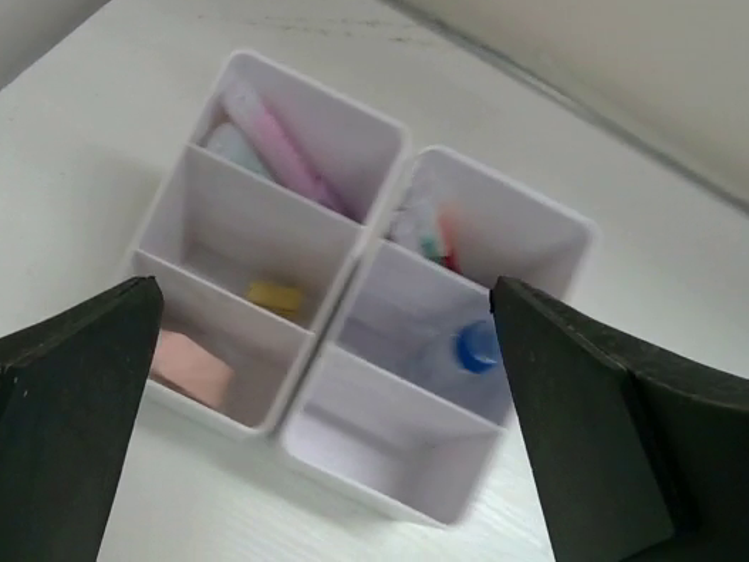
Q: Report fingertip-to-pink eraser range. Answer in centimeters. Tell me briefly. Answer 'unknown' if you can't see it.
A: The fingertips are 15.0 cm from the pink eraser.
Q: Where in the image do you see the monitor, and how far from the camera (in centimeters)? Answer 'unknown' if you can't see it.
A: unknown
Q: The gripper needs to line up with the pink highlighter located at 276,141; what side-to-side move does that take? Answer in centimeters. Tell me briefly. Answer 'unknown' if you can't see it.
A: Something like 3.1 cm to the left.
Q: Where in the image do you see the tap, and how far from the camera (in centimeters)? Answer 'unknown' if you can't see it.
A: unknown
